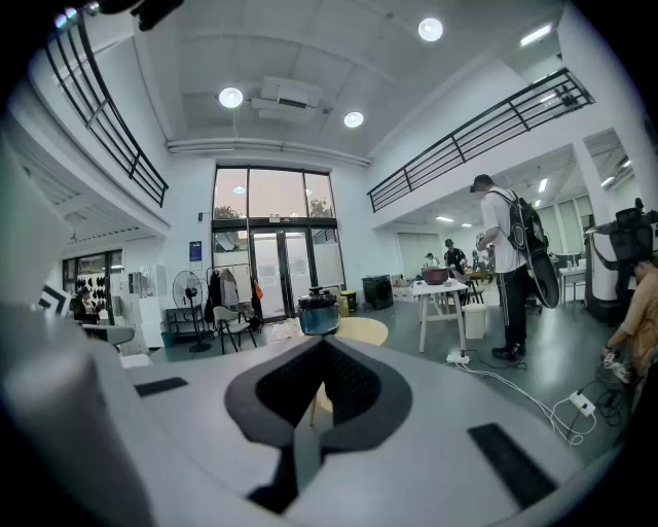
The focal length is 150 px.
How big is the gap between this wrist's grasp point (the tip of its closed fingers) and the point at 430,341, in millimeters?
2448

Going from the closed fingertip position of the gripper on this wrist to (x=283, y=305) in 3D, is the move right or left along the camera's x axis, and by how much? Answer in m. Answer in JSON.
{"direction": "left", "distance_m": 1.142}

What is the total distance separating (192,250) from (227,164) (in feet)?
8.735

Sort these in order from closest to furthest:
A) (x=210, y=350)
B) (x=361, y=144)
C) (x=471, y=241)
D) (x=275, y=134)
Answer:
(x=210, y=350) < (x=275, y=134) < (x=361, y=144) < (x=471, y=241)

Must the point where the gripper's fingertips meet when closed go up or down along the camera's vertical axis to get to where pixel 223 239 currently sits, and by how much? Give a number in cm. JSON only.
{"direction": "up", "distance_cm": 57.4}

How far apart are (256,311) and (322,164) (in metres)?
4.761

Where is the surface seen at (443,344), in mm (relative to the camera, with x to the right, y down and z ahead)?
(1519, 1102, 1589)

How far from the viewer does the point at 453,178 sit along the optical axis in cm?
253.3

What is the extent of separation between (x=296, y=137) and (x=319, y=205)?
7.221 ft

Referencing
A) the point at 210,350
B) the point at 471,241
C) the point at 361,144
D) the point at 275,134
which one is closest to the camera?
the point at 210,350

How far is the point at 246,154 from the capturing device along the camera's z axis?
140.54 inches

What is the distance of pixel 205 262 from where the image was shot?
297.3cm

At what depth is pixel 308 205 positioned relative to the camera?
14.934 ft

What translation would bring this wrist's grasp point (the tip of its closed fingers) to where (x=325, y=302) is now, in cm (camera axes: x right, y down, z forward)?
(-0.3, 19.4, 77.9)

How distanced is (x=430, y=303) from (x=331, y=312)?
3.846 metres

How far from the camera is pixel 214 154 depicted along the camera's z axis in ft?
10.530

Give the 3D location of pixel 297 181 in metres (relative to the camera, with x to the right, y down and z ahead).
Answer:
(-0.926, -2.456, 4.520)

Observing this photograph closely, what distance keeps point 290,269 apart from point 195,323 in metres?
2.516

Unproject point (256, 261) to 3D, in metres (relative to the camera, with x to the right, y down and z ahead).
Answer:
(-1.800, 0.054, 3.747)

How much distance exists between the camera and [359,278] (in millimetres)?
4603

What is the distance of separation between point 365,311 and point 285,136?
543.3cm

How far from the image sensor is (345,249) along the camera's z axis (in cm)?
454.5

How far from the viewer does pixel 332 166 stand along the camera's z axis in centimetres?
473.1

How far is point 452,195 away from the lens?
2.752m

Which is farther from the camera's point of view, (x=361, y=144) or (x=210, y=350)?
(x=361, y=144)

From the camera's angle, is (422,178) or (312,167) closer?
(422,178)

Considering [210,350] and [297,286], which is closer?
[210,350]
